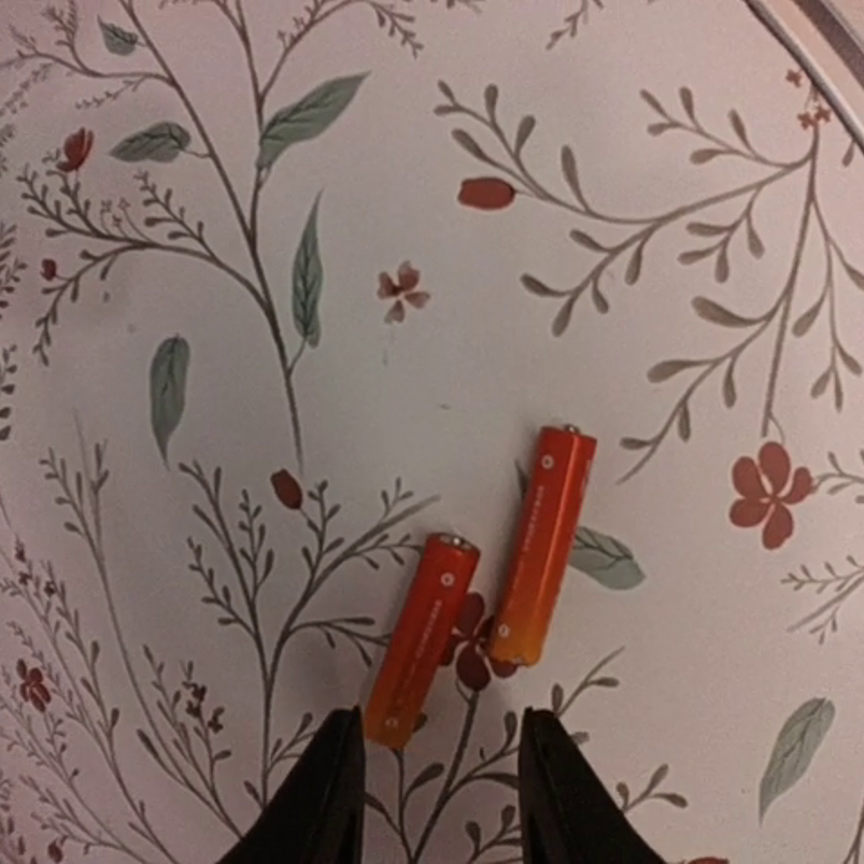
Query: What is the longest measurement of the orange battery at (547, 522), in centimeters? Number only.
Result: 4.4
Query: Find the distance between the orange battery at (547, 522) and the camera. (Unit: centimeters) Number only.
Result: 10.5
